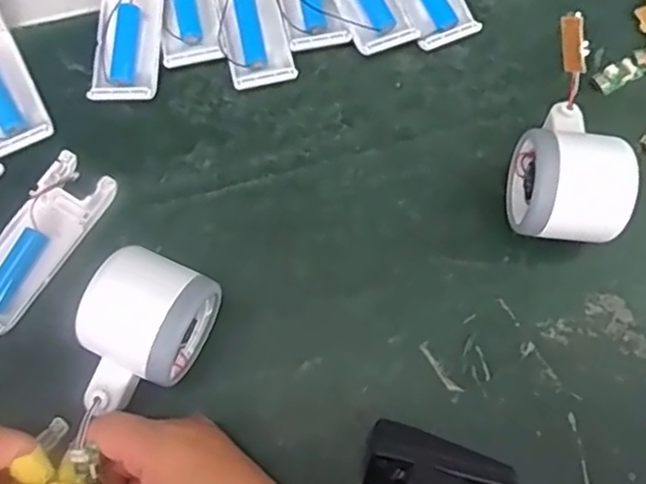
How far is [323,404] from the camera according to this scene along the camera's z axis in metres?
0.364

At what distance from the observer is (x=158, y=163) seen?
0.399 metres

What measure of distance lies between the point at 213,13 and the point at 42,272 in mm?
188

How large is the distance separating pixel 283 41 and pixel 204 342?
7.57 inches

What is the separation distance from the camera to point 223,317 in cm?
37.2

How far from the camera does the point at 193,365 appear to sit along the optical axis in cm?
36.3

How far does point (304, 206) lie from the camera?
39.3 centimetres

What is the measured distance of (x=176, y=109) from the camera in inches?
16.11

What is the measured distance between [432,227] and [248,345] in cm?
12.8

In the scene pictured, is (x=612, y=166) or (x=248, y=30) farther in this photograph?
(x=248, y=30)

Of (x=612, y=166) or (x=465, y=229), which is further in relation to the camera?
(x=465, y=229)

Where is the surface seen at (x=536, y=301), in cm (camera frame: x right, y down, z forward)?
(12.3, 3.4, 38.4)

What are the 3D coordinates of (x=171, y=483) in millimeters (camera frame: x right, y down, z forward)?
(-65, 103, 285)

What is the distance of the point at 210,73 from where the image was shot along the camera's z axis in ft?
1.357

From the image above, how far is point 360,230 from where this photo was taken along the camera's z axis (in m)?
0.392

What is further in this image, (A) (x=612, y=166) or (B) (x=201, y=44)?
(B) (x=201, y=44)

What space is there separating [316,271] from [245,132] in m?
0.096

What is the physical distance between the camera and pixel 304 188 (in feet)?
1.303

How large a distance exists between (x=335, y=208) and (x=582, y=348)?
0.161 m

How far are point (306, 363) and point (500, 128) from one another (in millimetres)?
187

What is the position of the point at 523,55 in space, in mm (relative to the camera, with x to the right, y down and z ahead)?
(128, -120, 428)
